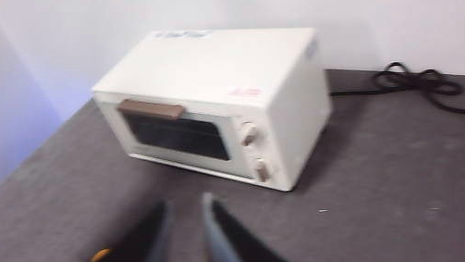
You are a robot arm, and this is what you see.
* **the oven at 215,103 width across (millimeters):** 260
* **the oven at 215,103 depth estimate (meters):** 0.60
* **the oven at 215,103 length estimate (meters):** 0.43
